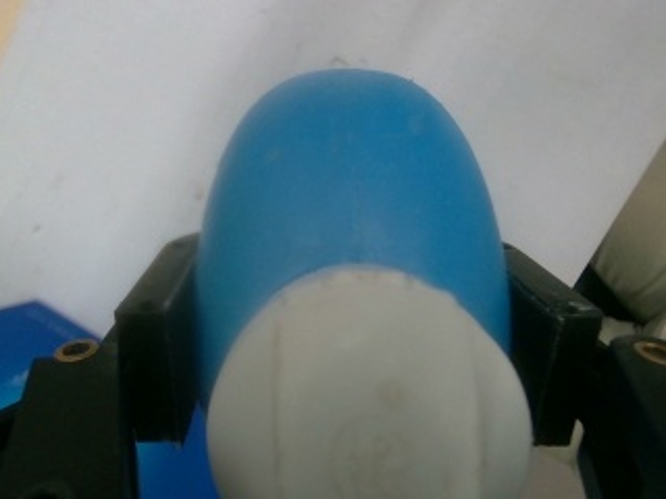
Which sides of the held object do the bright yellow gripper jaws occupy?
The jaws are black, not yellow; they occupy its left and right sides.
Estimate the camera's range to the spot at pixel (594, 219). Measure in cm. Round it. Leave out the unit.
36
Please tell me the depth of the spot at pixel (408, 402) as seen from the camera. Measure in cm. Round it. Leave out the unit.
6
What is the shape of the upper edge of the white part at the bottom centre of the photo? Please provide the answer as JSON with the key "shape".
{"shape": "rounded"}
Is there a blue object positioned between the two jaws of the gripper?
Yes, a blue object is positioned between the two jaws.
